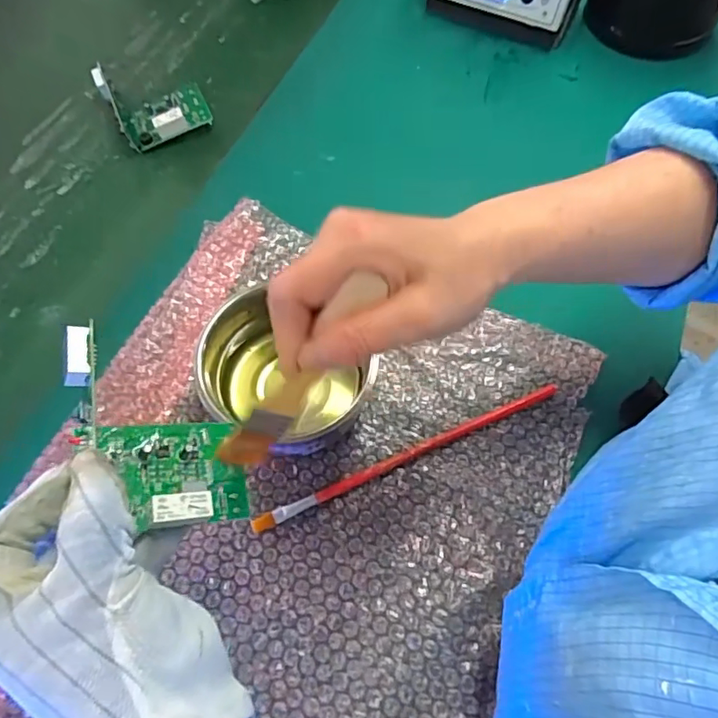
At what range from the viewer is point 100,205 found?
0.507 metres

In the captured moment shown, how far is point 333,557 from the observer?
377 millimetres

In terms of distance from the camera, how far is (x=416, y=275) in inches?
8.95

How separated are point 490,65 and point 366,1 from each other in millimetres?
157

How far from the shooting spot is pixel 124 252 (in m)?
0.492

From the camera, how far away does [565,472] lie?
40.5 cm

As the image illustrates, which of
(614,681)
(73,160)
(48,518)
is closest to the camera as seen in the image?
(614,681)

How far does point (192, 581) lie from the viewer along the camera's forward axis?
36.8 cm

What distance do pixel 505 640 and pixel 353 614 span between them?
107 millimetres

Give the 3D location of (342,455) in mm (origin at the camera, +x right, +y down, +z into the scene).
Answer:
(-12, 72, 408)

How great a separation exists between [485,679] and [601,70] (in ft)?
1.988

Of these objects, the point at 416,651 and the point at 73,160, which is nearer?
the point at 416,651

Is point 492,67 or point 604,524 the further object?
point 492,67

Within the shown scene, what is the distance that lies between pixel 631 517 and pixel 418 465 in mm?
186

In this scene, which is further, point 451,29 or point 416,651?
point 451,29

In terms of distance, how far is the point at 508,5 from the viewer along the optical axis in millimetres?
582

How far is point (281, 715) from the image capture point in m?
0.337

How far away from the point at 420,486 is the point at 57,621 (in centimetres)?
25.3

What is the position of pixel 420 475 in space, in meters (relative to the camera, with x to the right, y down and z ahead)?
(0.046, 0.086, 0.401)

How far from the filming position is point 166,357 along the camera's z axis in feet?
1.407

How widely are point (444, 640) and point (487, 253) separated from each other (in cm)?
25.1

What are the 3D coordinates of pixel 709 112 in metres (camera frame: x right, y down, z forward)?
(0.187, -0.131, 0.288)

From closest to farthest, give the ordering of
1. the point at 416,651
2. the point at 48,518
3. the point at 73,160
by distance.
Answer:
the point at 48,518
the point at 416,651
the point at 73,160
